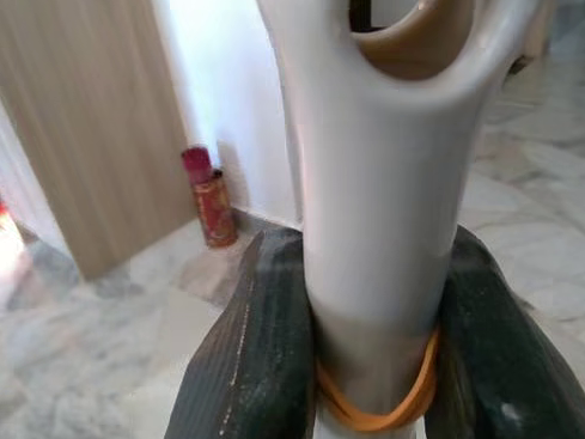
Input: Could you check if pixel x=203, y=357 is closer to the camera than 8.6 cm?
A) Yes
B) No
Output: A) Yes
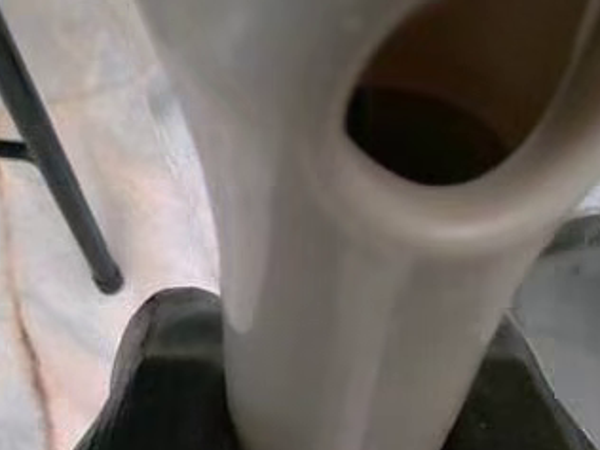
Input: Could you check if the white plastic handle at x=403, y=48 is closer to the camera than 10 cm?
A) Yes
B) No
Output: A) Yes
